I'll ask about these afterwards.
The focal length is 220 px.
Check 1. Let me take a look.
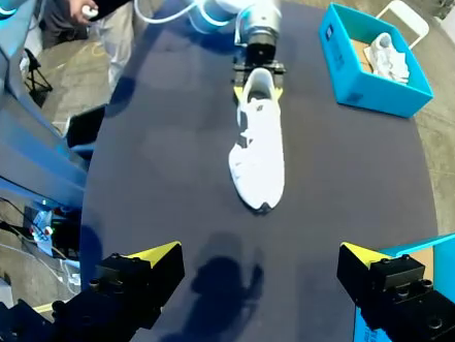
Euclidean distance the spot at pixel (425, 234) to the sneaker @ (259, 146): 54.7 cm
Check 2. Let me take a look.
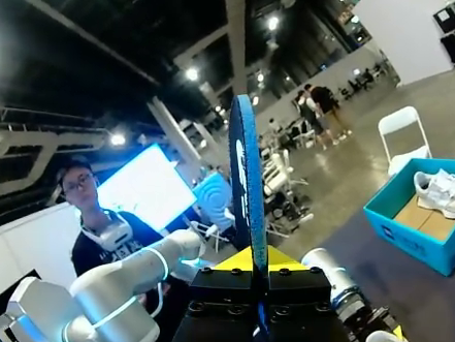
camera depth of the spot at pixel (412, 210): 56.4 cm
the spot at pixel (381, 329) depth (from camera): 29.6 cm
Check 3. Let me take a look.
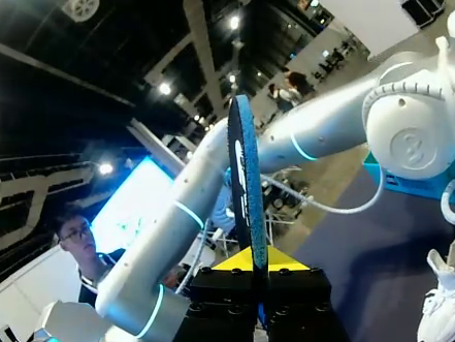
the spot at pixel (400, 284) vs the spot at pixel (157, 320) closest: The spot at pixel (157, 320)
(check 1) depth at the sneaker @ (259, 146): 40.2 cm
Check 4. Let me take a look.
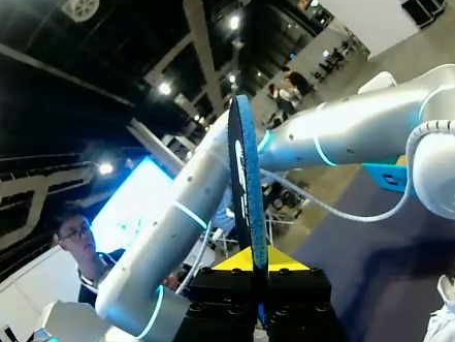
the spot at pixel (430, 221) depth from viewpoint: 38.4 cm
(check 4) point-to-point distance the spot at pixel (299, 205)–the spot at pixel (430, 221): 272.1 cm
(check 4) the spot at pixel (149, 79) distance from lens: 562.3 cm
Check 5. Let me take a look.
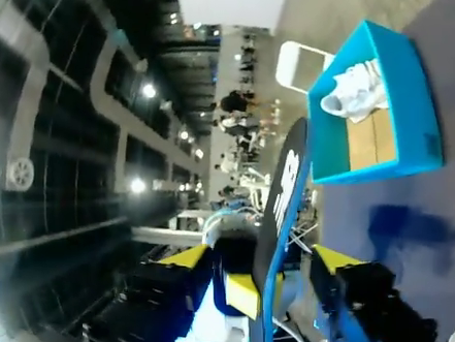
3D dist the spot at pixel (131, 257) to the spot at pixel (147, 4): 782.8 cm
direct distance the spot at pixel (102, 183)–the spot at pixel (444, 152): 633.3 cm
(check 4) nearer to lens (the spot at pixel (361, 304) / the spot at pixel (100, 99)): The spot at pixel (361, 304)
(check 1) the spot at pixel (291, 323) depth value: 36.3 cm
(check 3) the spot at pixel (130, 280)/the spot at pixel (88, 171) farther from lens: The spot at pixel (88, 171)
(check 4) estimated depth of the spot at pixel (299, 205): 303.4 cm
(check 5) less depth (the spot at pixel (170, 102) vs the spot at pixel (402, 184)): The spot at pixel (402, 184)
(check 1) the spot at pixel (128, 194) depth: 45.3 cm
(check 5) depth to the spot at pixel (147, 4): 482.1 cm
